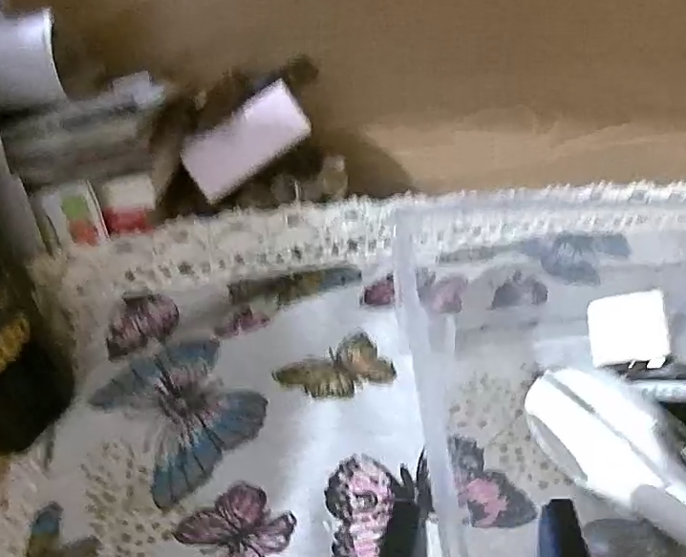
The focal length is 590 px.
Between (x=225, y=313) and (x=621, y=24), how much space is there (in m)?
0.337

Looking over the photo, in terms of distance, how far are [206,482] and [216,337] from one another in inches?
3.38

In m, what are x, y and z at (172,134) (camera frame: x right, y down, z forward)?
(-0.103, -0.086, 0.333)

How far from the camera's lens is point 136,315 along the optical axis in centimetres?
31.7

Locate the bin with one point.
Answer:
(431,366)

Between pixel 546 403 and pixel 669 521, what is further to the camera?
pixel 546 403

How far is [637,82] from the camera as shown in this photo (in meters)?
0.395

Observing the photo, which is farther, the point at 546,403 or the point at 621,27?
the point at 621,27

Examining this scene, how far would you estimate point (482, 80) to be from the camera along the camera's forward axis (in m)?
0.395

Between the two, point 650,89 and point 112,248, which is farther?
point 650,89

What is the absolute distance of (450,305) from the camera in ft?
1.013

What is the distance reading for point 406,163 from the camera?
1.392ft

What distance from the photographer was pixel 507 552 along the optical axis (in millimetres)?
189

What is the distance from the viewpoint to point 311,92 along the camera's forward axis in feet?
1.283

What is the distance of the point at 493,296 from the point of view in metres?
0.311

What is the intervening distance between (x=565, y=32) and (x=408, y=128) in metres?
0.133

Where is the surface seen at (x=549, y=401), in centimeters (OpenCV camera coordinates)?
(7.5, 4.4, 20.1)

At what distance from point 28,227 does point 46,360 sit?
7.0cm
